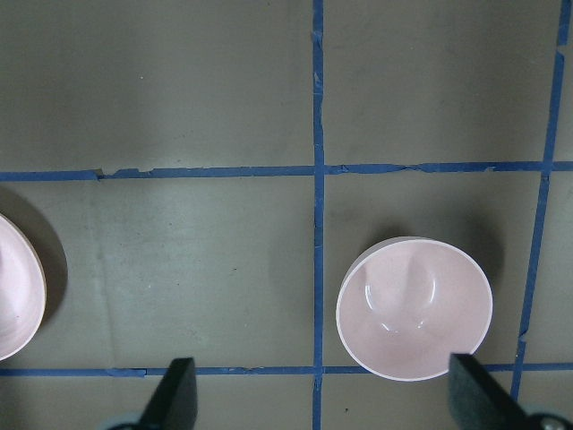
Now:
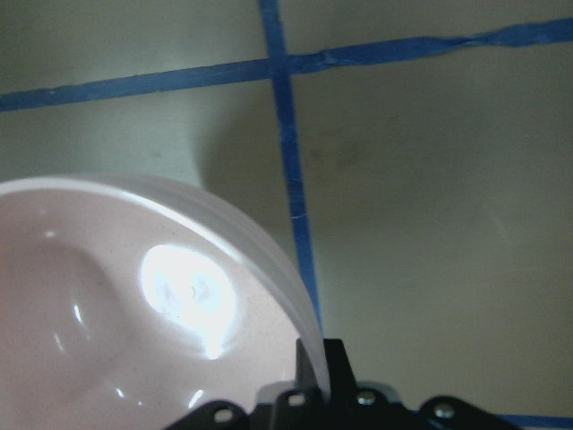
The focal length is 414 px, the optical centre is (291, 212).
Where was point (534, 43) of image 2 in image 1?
[432, 172]
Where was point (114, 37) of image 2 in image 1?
[234, 147]
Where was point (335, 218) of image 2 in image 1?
[338, 247]
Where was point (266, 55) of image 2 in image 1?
[313, 165]
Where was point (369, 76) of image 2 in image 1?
[361, 179]
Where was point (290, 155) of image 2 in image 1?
[318, 213]
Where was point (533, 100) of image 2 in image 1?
[432, 196]
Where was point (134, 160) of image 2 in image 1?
[230, 211]
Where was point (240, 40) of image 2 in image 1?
[301, 156]
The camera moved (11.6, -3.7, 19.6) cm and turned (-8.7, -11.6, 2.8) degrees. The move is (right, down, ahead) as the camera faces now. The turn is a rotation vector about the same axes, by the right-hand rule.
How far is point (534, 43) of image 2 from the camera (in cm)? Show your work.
Match in image 1: (432, 172)
Lens distortion: small
Without the rotation = (432, 172) rotated by (8.7, 11.6, -2.8) degrees = (536, 90)
Shift in y = 90 - 43 = 47 px
Pixels from centre = 90 - 212 = -122 px
Depth = (focal length × move down - pixels from centre × move ahead) / shift = (414 × (-3.7) - (-122) × 19.6) / 47 = (-1531.8 - (-2391.2)) / 47 = 859.4 / 47 = 18.3 cm
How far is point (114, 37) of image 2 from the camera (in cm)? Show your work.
Match in image 1: (234, 147)
Lens distortion: small
Without the rotation = (234, 147) rotated by (8.7, 11.6, -2.8) degrees = (313, 82)
Shift in x = 313 - 114 = 199 px
Pixels from centre = 313 - 291 = 22 px
Depth = (focal length × move right - pixels from centre × move ahead) / shift = (414 × 11.6 - 22 × 19.6) / 199 = (4802.4 - 431.2) / 199 = 4371.2 / 199 = 22.0 cm
